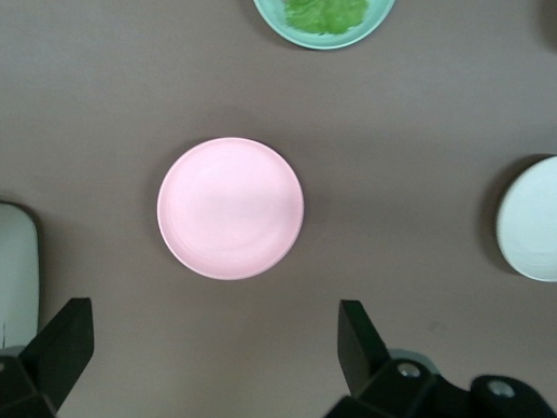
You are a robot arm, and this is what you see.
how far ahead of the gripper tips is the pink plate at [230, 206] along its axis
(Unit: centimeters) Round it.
The pink plate at [230, 206]: 43 centimeters.
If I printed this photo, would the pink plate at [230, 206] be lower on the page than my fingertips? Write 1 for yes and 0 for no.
0.
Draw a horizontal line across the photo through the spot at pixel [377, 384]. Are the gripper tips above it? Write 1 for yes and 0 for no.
1.
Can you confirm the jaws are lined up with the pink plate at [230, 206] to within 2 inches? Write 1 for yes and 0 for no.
1
